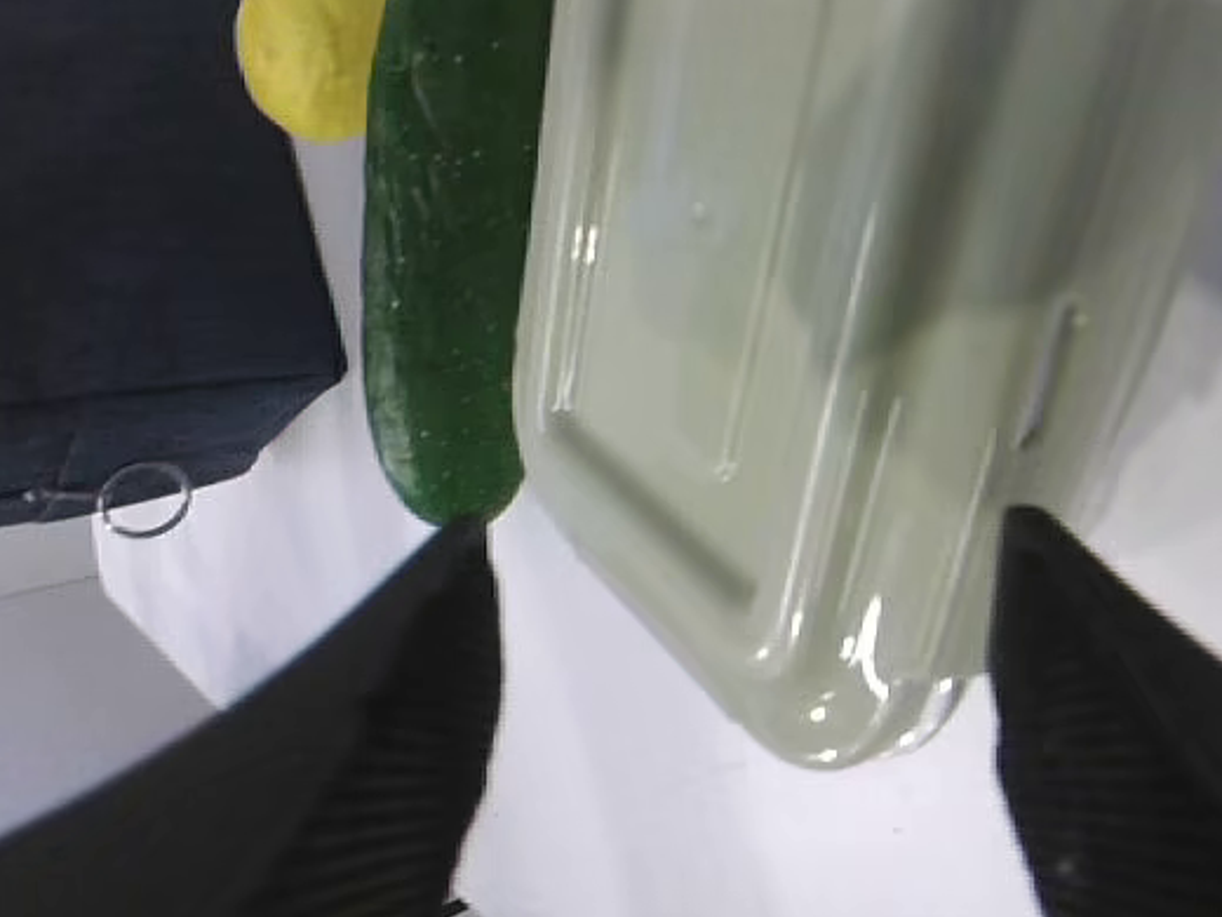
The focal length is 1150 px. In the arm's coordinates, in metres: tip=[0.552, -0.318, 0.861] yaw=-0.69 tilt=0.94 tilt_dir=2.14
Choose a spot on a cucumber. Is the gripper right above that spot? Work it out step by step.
Cucumber: at (464, 48)
Where the gripper would land: (915, 535)
Gap right in the image ≈ -0.168 m
Gap up in the image ≈ 0.068 m
Image right, in the arm's axes = (cos(yaw), sin(yaw)) = (cos(-0.69), sin(-0.69)) = (0.771, -0.637)
Image up, in the arm's axes = (-sin(yaw), cos(yaw)) = (0.637, 0.771)
Move = gap right · image right + gap up · image up = -0.168 · (0.771, -0.637) + 0.068 · (0.637, 0.771) = (-0.086, 0.159) m
Target = tip + move = (0.552, -0.318) + (-0.086, 0.159) = (0.466, -0.159) m
Length of the move = √((-0.086)² + 0.159²) = 0.181 m
Lined up (within 0.02 m)? 0.181 ≥ 0.02, so no
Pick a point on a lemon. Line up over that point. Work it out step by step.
Lemon: at (311, 3)
Where the gripper would land: (915, 535)
Gap right in the image ≈ -0.246 m
Gap up in the image ≈ 0.085 m
Image right, in the arm's axes = (cos(yaw), sin(yaw)) = (cos(-0.69), sin(-0.69)) = (0.771, -0.637)
Image up, in the arm's axes = (-sin(yaw), cos(yaw)) = (0.637, 0.771)
Move = gap right · image right + gap up · image up = -0.246 · (0.771, -0.637) + 0.085 · (0.637, 0.771) = (-0.136, 0.222) m
Target = tip + move = (0.552, -0.318) + (-0.136, 0.222) = (0.416, -0.096) m
Length of the move = √((-0.136)² + 0.222²) = 0.260 m
Already lined up (within 0.02 m)? 0.260 ≥ 0.02, so no
